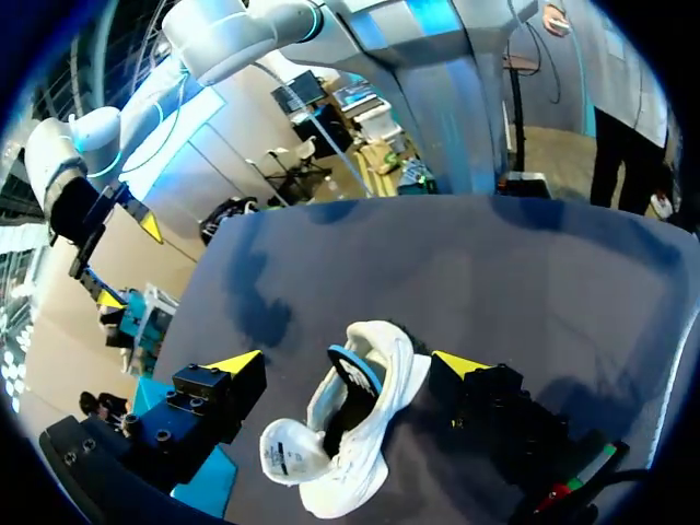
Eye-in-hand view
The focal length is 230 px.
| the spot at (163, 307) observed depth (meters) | 1.38 |
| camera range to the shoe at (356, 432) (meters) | 0.17 |
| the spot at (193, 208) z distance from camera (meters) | 1.72 |
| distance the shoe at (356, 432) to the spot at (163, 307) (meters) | 1.91 |
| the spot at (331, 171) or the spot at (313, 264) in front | spot at (313, 264) |
